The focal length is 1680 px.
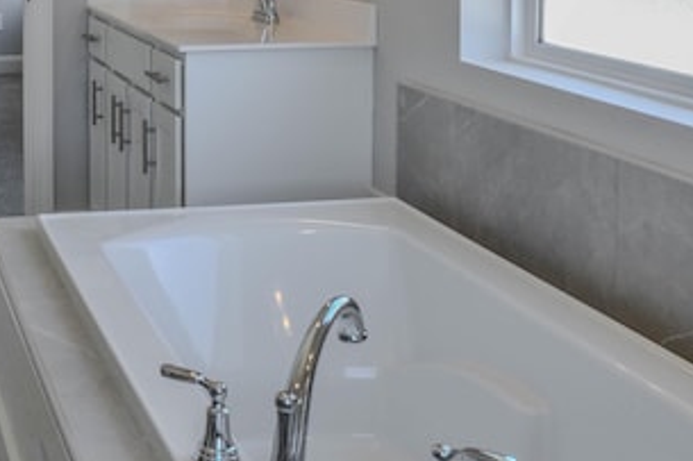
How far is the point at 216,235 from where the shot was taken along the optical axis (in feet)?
11.8

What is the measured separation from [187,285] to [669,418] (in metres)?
1.35

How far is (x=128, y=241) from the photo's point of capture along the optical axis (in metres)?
3.50

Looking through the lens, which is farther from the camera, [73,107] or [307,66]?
[73,107]

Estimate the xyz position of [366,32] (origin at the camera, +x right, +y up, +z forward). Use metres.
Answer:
(0.05, 0.51, 4.36)

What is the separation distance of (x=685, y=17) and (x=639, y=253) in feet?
1.49

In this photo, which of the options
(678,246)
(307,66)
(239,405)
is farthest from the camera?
(307,66)

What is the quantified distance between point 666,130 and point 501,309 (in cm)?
47

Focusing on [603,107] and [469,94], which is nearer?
[603,107]

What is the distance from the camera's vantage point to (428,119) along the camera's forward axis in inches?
156

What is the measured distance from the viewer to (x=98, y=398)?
8.47 feet

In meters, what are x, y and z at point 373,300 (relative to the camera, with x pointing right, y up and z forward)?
(0.06, -0.15, 3.59)

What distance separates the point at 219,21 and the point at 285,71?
0.85m

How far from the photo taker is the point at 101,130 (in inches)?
212

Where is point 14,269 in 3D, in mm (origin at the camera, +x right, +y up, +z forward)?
(-664, -77, 3414)

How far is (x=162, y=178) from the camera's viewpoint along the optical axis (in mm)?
4451

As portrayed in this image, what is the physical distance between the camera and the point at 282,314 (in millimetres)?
3601

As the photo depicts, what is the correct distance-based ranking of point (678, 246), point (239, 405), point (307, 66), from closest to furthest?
point (678, 246) < point (239, 405) < point (307, 66)

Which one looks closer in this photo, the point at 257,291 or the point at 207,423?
the point at 207,423

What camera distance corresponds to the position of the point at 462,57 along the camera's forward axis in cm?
376

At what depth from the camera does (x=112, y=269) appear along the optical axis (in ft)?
10.6

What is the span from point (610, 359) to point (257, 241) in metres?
1.17

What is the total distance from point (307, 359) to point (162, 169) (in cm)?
253
